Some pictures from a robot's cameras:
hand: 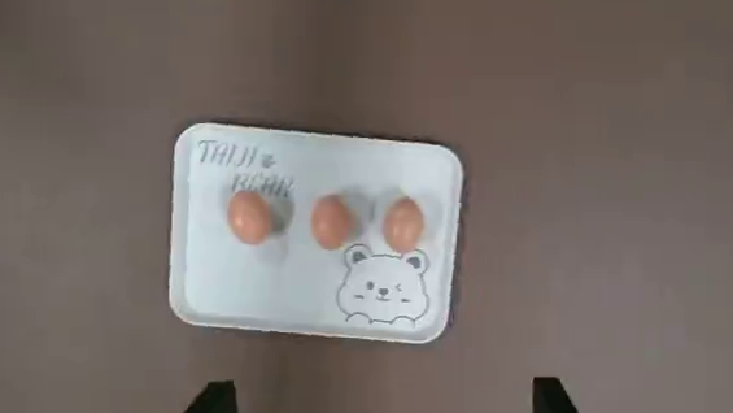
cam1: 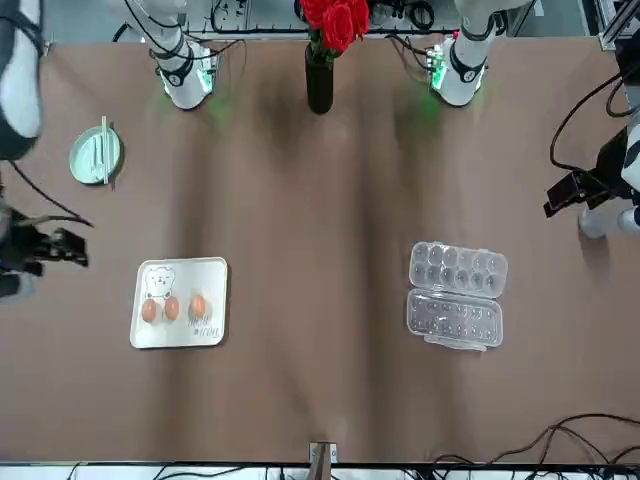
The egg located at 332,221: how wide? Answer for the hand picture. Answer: 4.5 cm
